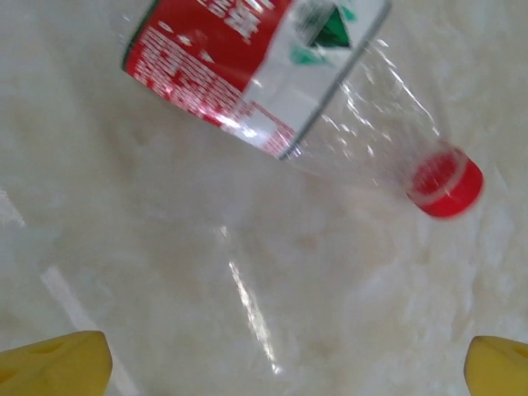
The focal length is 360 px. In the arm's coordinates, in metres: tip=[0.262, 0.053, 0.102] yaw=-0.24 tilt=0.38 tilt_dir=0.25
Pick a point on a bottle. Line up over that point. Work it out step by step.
Bottle: at (320, 82)
Going straight down, the gripper lands at: (225, 240)
Offset right in the image ~ 0.030 m
Offset up in the image ~ 0.071 m
Image right, in the arm's axes = (cos(yaw), sin(yaw)) = (cos(-0.24), sin(-0.24)) = (0.971, -0.238)
Image up, in the arm's axes = (-sin(yaw), cos(yaw)) = (0.238, 0.971)
Move = offset right * image right + offset up * image up = 0.030 * (0.971, -0.238) + 0.071 * (0.238, 0.971) = (0.046, 0.062) m
Goal = tip + move = (0.262, 0.053) + (0.046, 0.062) = (0.308, 0.115) m
Length of the move = sqrt(0.046**2 + 0.062**2) = 0.077 m
Lined up already (within 0.02 m)? 0.077 >= 0.02, so no
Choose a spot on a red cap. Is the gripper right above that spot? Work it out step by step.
Red cap: at (449, 181)
Going straight down, the gripper lands at: (225, 240)
Offset right in the image ~ 0.091 m
Offset up in the image ~ 0.032 m
Image right, in the arm's axes = (cos(yaw), sin(yaw)) = (cos(-0.24), sin(-0.24)) = (0.971, -0.238)
Image up, in the arm's axes = (-sin(yaw), cos(yaw)) = (0.238, 0.971)
Move = offset right * image right + offset up * image up = 0.091 * (0.971, -0.238) + 0.032 * (0.238, 0.971) = (0.096, 0.009) m
Goal = tip + move = (0.262, 0.053) + (0.096, 0.009) = (0.358, 0.062) m
Length of the move = sqrt(0.096**2 + 0.009**2) = 0.096 m
Lined up (within 0.02 m)? 0.096 >= 0.02, so no
